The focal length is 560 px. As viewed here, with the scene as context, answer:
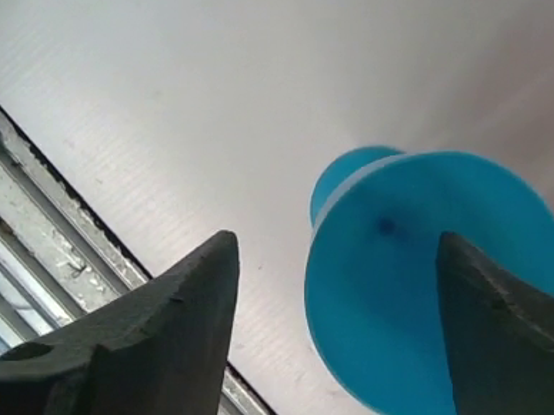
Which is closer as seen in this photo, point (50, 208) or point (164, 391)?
point (164, 391)

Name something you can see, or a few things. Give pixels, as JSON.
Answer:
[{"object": "blue wine glass", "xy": [374, 293]}]

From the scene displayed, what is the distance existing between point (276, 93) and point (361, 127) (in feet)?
0.174

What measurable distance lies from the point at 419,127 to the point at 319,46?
7.4 cm

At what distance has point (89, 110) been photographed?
12.91 inches

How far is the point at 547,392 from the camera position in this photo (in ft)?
0.227

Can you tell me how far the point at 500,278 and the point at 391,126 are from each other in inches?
8.76

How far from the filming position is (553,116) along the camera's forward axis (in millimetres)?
309

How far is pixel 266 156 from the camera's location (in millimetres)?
325

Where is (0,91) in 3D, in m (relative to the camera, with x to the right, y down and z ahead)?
(-0.155, -0.066, 0.330)

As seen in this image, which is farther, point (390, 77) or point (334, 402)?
point (334, 402)

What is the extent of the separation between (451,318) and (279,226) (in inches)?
8.19

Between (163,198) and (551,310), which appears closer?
(551,310)

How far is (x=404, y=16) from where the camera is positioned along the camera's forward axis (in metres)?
0.307

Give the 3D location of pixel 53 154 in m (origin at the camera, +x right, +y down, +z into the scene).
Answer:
(-0.126, -0.031, 0.333)

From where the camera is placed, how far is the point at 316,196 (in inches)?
12.77

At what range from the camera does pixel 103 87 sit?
0.325 m

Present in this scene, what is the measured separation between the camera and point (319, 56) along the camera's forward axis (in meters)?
0.314
